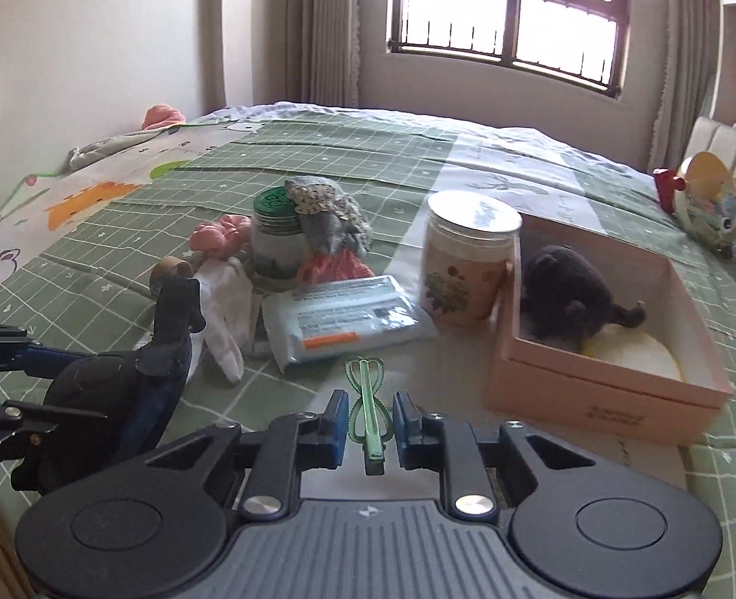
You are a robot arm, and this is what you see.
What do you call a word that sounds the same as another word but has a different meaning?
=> It is called a homophone.
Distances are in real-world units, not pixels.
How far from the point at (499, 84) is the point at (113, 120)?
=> 1.969 m
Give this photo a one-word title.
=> Bedroom
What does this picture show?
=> A dark gripper holds a green item above a bed with a green grid-patterned cover, where jars, a packet and an open box are laid out.
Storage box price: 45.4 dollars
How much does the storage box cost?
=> The storage box costs 45.4 dollars.
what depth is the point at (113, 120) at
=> 1.016 m
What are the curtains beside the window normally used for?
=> They are normally used to block light and give privacy.
